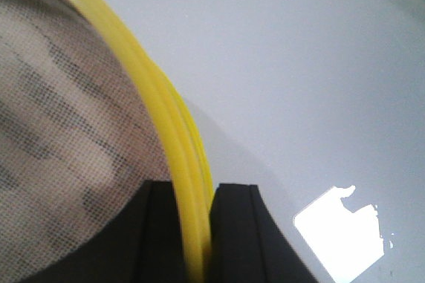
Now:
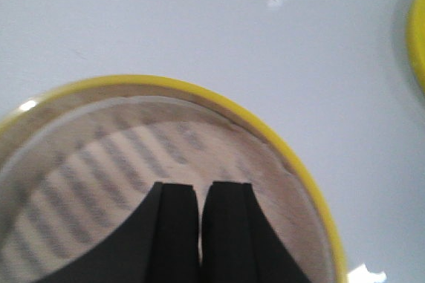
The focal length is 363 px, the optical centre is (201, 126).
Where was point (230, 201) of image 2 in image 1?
on the gripper
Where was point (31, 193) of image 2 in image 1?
out of view
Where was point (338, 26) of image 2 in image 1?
out of view
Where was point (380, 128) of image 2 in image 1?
out of view
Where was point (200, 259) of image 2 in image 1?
on the gripper
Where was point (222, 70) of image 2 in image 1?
out of view
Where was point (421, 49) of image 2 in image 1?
out of view
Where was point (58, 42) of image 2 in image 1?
out of view
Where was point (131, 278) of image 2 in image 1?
on the gripper
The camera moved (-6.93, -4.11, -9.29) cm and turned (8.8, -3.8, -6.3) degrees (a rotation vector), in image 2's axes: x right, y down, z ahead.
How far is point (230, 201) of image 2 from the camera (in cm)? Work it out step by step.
In image 1: it moves with the camera, so can't triangulate
Depth by eye ≈ 10.5 cm
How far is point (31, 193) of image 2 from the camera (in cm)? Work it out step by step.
In image 1: out of view, so can't triangulate
Depth by eye ≈ 21.8 cm
